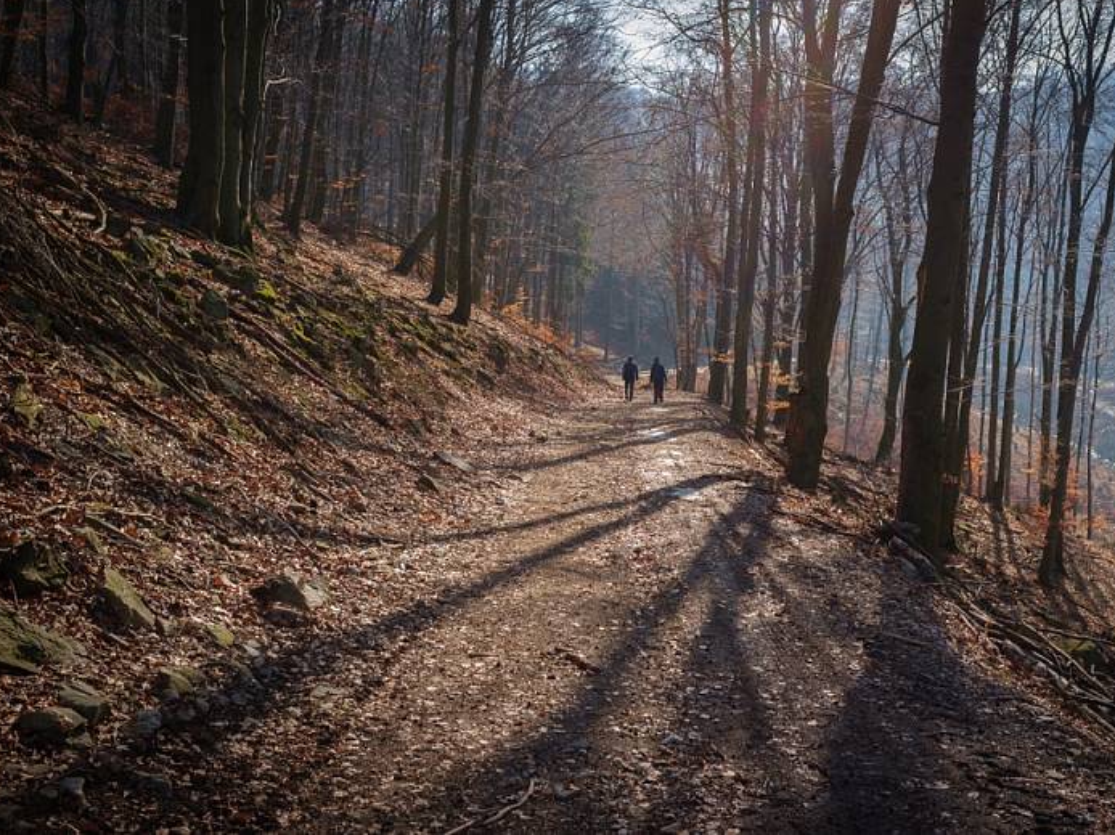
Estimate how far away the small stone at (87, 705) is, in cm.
341.0
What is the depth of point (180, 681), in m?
3.911
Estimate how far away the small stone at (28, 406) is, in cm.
523.4
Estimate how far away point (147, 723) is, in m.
3.525
